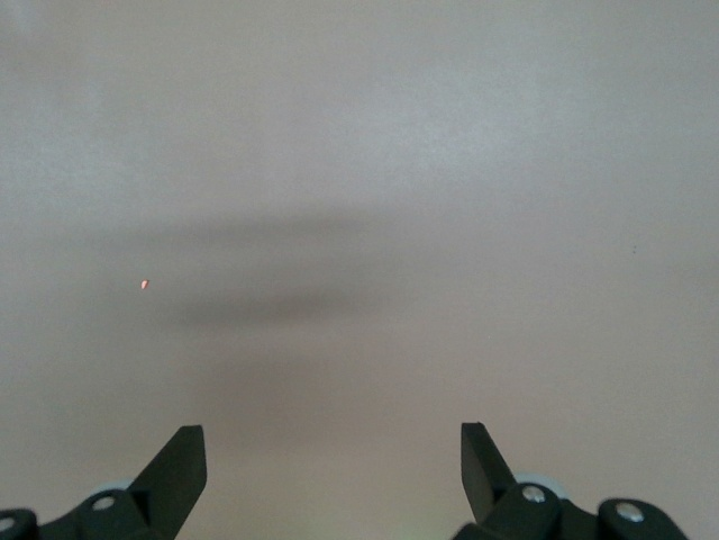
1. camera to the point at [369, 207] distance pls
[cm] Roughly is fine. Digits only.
56
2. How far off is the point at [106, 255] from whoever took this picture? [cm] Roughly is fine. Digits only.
59
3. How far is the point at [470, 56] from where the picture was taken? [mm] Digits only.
516
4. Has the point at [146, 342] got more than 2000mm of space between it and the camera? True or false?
false
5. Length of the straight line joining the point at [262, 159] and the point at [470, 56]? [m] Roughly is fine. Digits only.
0.28
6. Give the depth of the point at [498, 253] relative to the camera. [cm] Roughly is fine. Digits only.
57
